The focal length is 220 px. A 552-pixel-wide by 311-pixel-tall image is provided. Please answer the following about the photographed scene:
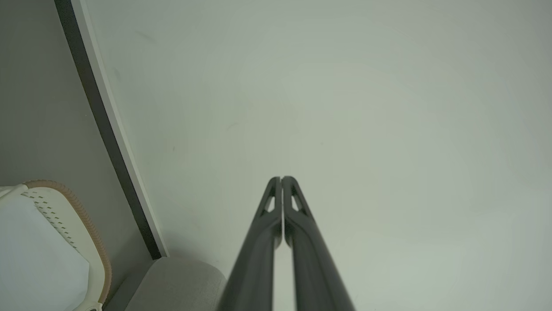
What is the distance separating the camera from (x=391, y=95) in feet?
1.735

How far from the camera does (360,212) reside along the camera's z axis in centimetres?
68.3

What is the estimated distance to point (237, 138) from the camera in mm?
586

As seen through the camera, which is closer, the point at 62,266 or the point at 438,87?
the point at 62,266

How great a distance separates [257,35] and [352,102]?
270mm

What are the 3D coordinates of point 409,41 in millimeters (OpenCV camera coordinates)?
(296, -253, 479)

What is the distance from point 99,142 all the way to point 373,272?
3.331 ft

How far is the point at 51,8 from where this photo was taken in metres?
0.444

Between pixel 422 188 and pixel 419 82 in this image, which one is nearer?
pixel 419 82

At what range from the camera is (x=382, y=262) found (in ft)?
2.557

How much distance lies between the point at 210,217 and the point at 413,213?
0.666 meters

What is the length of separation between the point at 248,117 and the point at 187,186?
0.298 metres

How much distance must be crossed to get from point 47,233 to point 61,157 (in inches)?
7.47

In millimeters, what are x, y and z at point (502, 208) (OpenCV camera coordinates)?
(747, 173, 664)

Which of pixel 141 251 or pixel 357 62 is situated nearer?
pixel 357 62

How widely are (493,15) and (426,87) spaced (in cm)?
19.5

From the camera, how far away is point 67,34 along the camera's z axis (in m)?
0.481

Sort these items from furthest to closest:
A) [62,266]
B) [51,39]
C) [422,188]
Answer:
[422,188], [51,39], [62,266]

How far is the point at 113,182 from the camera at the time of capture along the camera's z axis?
24.71 inches

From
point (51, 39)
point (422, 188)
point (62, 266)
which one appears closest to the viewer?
point (62, 266)

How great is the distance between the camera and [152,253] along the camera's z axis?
78.8 cm

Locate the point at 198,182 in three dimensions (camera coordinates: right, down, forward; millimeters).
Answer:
(-237, 84, 654)

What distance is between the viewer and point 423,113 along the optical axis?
546 millimetres
